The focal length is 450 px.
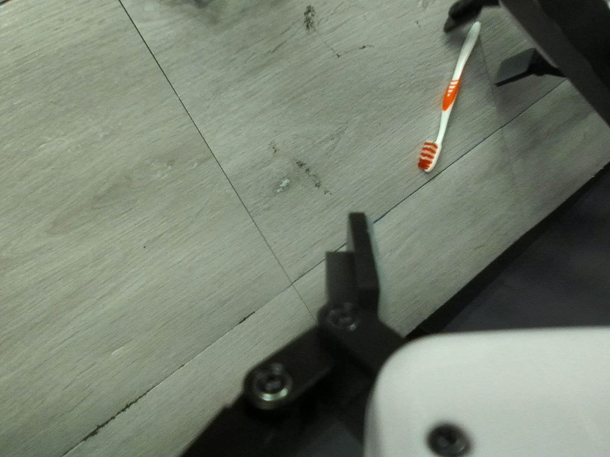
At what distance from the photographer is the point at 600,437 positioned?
65mm

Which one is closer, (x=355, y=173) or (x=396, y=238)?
(x=355, y=173)

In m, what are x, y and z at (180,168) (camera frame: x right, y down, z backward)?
(-0.101, -0.049, -0.377)

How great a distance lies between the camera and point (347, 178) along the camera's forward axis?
0.45m

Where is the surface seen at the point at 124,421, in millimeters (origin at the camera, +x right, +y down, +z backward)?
(-161, 174, -417)

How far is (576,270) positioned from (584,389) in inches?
24.45

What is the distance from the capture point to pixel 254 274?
0.43 metres

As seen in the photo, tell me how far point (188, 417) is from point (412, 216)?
0.31 metres

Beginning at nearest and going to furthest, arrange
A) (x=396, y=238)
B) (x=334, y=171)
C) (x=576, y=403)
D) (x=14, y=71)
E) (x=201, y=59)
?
(x=576, y=403) < (x=14, y=71) < (x=201, y=59) < (x=334, y=171) < (x=396, y=238)

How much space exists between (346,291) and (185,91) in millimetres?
291

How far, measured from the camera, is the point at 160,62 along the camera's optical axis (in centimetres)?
34.9

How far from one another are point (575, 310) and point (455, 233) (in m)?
0.19

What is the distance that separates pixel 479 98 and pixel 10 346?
0.50 meters

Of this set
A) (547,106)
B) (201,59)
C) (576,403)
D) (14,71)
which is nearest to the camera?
(576,403)

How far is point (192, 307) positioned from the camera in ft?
1.36

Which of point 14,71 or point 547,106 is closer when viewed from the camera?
point 14,71

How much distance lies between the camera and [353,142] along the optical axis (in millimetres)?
442

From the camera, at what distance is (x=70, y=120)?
13.15 inches

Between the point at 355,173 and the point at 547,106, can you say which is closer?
the point at 355,173

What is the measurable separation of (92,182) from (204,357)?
0.622 feet

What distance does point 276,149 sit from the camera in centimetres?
40.9

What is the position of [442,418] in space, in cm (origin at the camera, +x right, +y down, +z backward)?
(2.1, 2.9, -7.0)

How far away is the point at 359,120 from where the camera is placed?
1.438 ft
